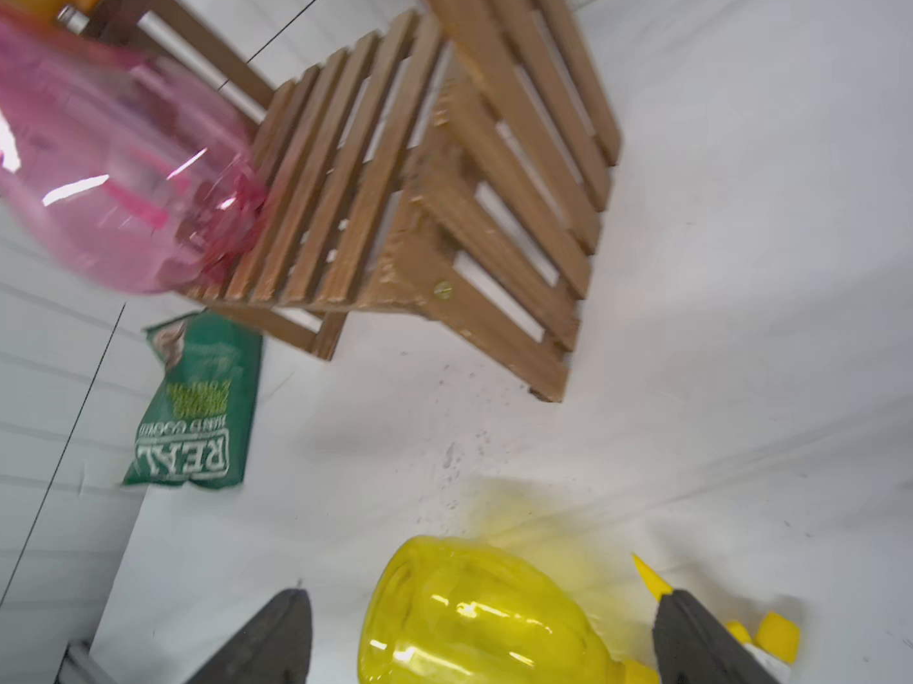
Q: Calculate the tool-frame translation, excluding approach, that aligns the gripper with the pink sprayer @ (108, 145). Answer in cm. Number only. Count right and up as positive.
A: (-21.6, 8.4)
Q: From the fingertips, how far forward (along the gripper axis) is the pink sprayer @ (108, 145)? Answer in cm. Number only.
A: 20.9
